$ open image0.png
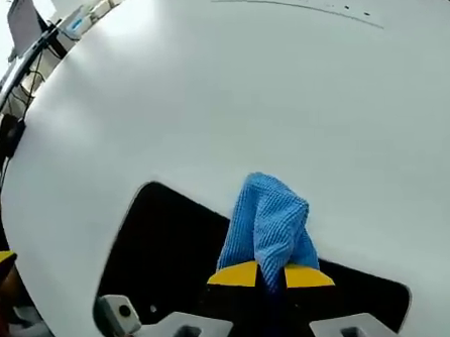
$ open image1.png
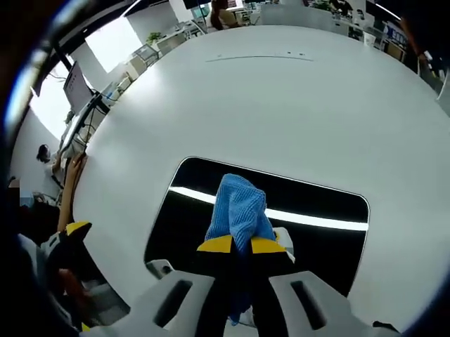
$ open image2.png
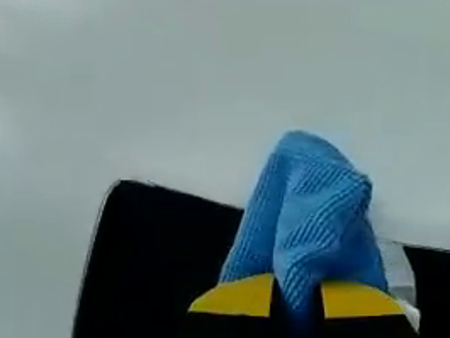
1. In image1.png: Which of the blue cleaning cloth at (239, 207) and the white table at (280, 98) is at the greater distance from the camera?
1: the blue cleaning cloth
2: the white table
2
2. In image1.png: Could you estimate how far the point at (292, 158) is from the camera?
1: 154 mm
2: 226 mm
1
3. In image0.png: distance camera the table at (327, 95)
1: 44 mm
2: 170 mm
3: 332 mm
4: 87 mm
2
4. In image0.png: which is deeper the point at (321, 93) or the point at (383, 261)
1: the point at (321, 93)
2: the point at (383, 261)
1
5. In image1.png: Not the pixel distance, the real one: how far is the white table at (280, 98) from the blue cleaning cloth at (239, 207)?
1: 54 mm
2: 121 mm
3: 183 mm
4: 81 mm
3
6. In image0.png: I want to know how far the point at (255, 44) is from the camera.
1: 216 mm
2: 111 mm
1
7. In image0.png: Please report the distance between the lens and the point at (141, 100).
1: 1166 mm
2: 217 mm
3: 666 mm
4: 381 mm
2
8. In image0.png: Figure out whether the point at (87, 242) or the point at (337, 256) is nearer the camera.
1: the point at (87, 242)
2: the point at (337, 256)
2
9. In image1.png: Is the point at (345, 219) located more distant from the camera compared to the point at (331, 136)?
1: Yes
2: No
2
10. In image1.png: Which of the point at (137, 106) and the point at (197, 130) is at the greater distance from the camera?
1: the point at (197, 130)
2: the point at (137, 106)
2
